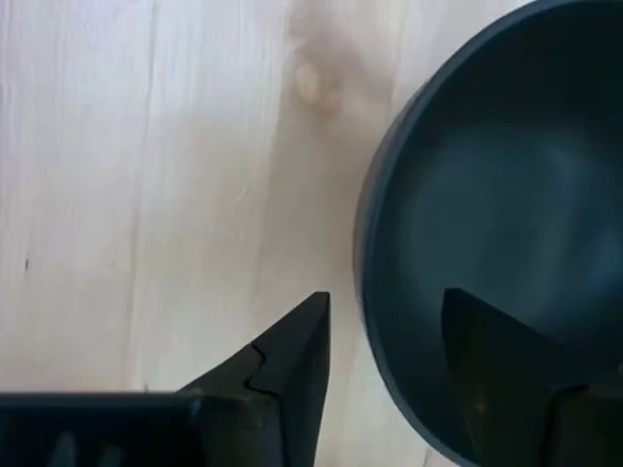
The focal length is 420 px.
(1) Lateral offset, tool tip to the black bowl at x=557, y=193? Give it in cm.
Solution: right: 8.7 centimeters
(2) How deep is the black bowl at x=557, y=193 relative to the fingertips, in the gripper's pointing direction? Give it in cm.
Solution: roughly 8.7 centimeters
